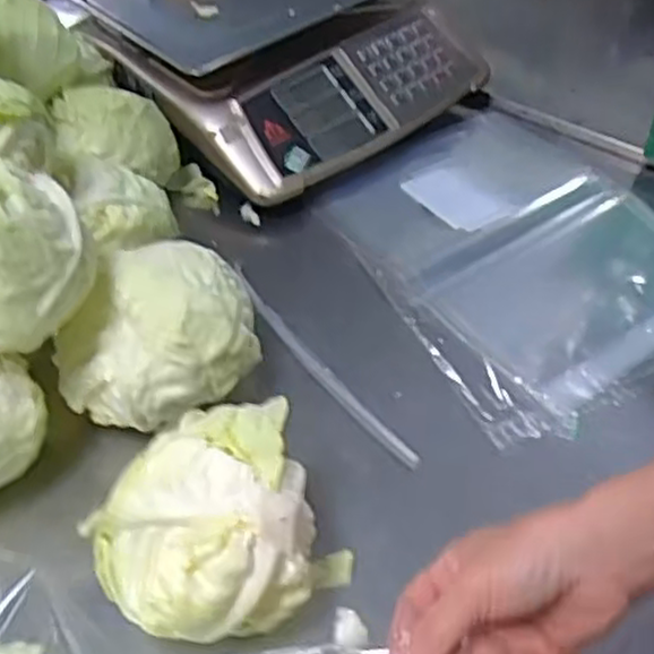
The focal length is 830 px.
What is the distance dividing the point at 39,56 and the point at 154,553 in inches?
18.60

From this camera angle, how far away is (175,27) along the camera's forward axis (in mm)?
865

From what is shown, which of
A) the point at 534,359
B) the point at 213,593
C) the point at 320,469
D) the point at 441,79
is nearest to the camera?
the point at 213,593

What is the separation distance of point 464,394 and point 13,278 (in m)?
0.344

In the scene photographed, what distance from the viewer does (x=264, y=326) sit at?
68.1 centimetres

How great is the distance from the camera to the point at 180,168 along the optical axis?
2.673 ft

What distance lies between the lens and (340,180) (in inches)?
32.17

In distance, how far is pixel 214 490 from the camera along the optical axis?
1.489 feet

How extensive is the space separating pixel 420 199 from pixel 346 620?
0.429m

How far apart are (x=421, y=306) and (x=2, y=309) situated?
0.358 meters

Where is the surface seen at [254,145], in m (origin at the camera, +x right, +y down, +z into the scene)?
(-0.069, -0.173, 0.780)

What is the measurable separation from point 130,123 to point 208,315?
0.874 feet

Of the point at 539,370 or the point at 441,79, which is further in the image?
the point at 441,79

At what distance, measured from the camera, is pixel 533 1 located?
134.4cm

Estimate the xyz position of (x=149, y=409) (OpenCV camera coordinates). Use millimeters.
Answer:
(-119, 55, 561)

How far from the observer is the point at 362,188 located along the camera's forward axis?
0.819 metres

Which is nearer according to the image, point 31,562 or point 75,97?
point 31,562

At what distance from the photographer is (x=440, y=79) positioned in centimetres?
89.2

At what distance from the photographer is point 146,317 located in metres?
0.555

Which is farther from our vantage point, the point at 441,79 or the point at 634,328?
the point at 441,79

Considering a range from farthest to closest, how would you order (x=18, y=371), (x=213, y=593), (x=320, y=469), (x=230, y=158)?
(x=230, y=158), (x=320, y=469), (x=18, y=371), (x=213, y=593)

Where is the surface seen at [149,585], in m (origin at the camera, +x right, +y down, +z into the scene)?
(-0.092, 0.134, 0.438)

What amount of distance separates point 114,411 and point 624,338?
415 millimetres
